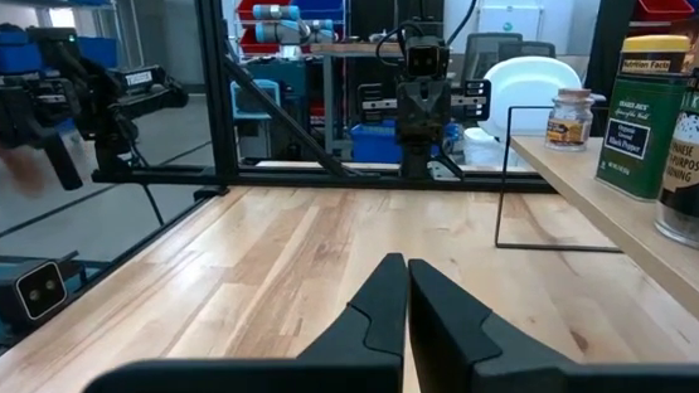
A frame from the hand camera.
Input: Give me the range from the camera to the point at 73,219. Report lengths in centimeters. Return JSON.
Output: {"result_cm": 274}
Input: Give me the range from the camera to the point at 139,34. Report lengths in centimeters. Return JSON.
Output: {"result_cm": 440}
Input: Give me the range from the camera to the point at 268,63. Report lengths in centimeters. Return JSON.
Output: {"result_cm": 250}
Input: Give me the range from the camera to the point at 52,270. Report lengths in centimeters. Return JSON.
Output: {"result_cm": 40}
